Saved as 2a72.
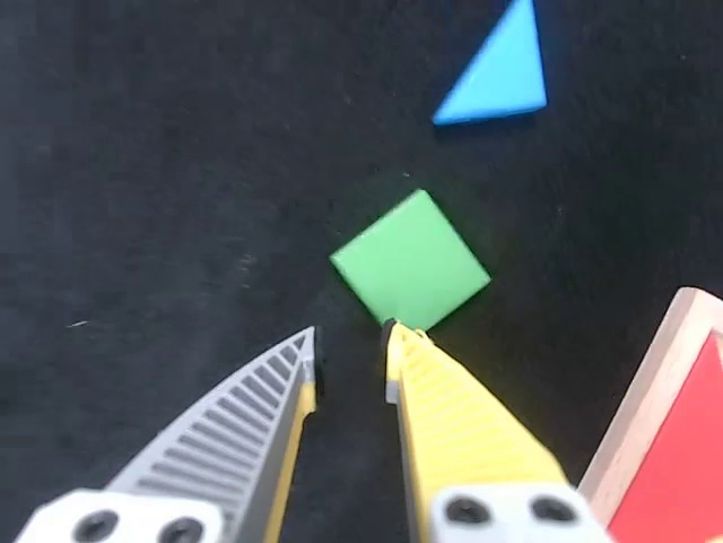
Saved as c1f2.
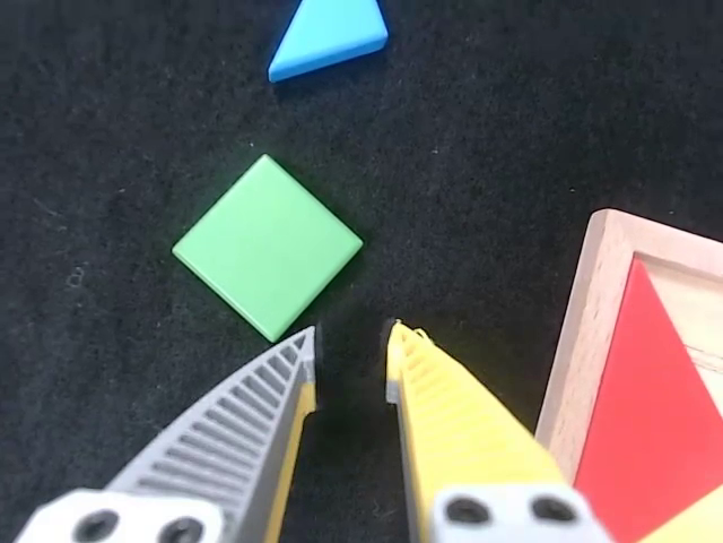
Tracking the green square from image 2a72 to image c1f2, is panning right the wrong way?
yes
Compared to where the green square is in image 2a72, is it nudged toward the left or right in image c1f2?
left
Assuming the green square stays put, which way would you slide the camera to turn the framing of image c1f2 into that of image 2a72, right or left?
left
